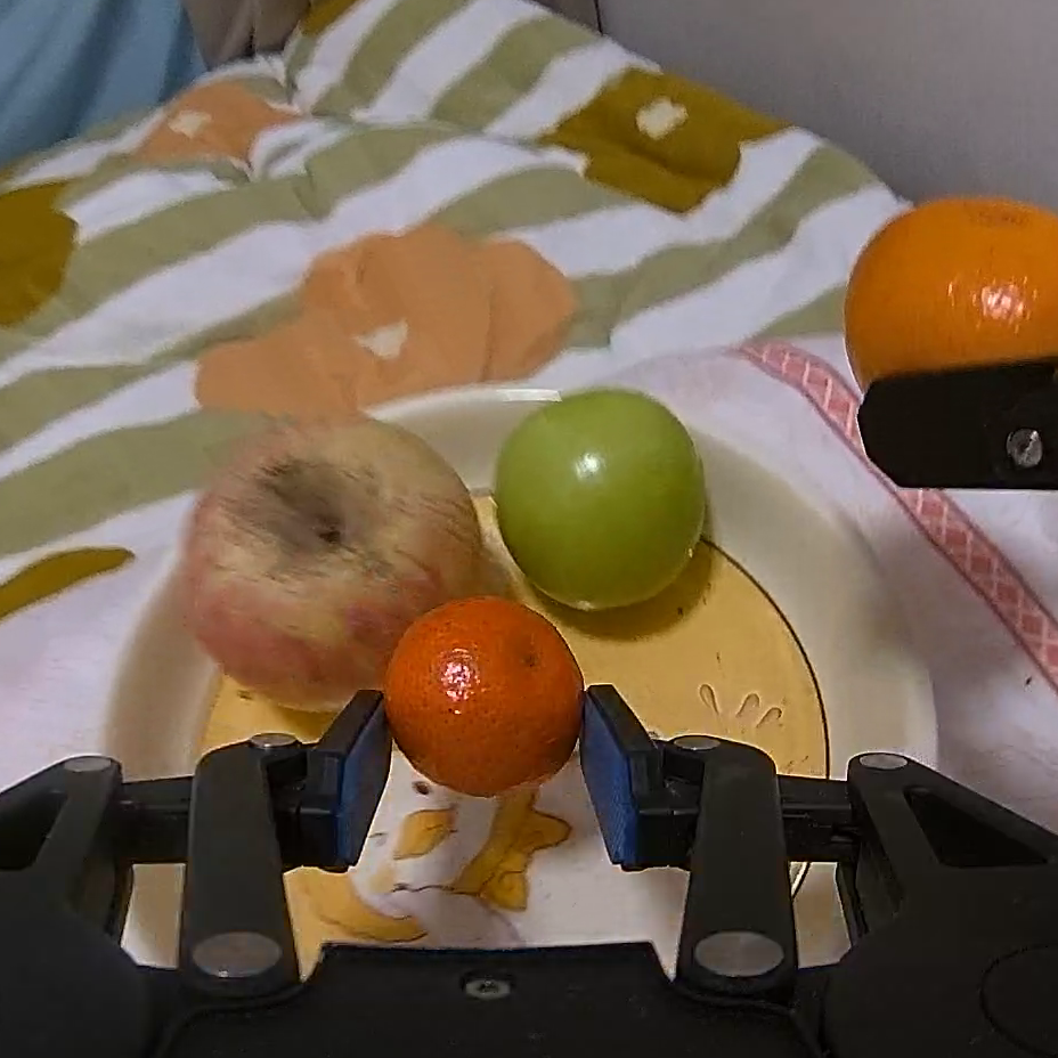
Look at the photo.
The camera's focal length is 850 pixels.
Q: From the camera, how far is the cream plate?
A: ~213 mm.
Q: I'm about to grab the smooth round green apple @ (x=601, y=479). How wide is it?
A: ~53 mm.
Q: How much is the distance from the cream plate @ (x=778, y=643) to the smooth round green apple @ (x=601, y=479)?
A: ~65 mm.
